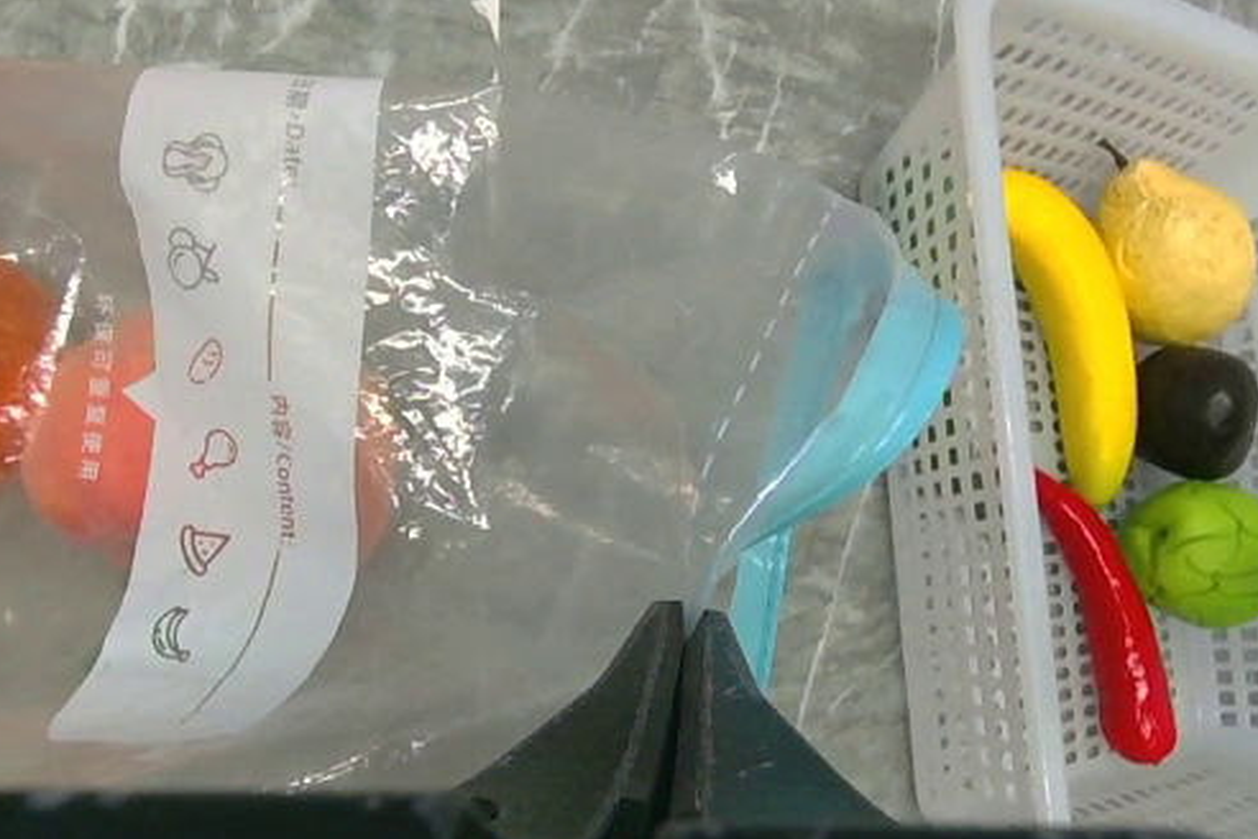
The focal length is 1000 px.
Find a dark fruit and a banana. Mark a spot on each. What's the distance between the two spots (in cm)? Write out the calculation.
Dark fruit: at (1200, 395), depth ≈ 44.4 cm
Banana: at (1062, 262), depth ≈ 43.5 cm
Offset across the image ≈ 8.6 cm
Depth offset = 44.4 - 43.5 = 0.9 cm
Total distance = sqrt(offset across the image^2 + depth offset^2) = sqrt(8.6^2 + 0.9^2) = 8.6 cm
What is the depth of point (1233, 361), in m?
0.45
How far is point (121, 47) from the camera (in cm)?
28.1
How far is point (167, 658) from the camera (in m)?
0.25
